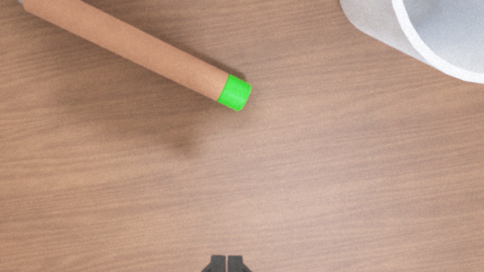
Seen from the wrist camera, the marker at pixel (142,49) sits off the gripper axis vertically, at 98 millimetres up.
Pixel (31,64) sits 158 millimetres from the gripper's fingertips.
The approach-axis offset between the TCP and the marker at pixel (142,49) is 51 millimetres.
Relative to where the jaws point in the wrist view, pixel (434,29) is 108 millimetres up.
